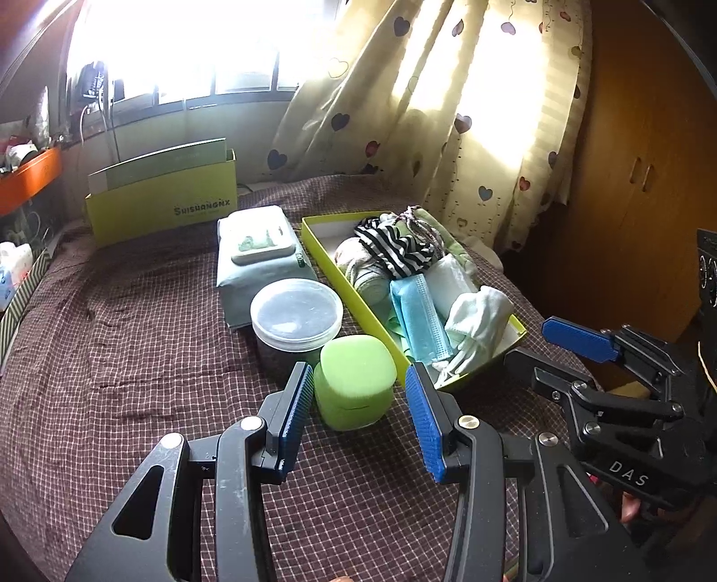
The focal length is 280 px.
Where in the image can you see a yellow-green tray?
(313, 233)

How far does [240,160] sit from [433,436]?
2.169 feet

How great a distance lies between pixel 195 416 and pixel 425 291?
0.230 meters

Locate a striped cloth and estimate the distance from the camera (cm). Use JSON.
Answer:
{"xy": [399, 250], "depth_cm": 26.3}

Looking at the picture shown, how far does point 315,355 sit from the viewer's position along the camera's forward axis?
19.5cm

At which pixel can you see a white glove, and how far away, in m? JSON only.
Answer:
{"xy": [479, 313], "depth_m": 0.211}

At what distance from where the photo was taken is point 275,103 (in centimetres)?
49.1

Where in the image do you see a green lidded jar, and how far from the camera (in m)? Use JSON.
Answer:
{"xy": [354, 380], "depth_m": 0.167}

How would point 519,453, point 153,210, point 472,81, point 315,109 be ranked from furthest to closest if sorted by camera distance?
point 472,81 → point 315,109 → point 153,210 → point 519,453

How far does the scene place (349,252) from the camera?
0.294 meters

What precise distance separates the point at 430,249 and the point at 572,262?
2.817 ft

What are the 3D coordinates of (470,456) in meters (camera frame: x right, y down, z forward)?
(0.032, 0.044, 0.064)

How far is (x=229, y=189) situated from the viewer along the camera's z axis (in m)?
0.382

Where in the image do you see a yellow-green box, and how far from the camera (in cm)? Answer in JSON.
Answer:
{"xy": [161, 205], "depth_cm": 33.7}

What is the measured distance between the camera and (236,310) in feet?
0.742

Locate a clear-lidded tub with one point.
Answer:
(295, 313)

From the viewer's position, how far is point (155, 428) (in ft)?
0.526

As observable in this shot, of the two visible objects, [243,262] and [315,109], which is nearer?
[243,262]

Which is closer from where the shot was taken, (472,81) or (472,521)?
(472,521)

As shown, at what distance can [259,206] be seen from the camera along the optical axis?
0.415m

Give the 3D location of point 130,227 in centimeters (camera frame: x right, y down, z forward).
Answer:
(-37.1, -11.9, 32.6)

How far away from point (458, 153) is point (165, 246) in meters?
0.818

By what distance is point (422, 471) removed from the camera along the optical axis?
0.176 metres
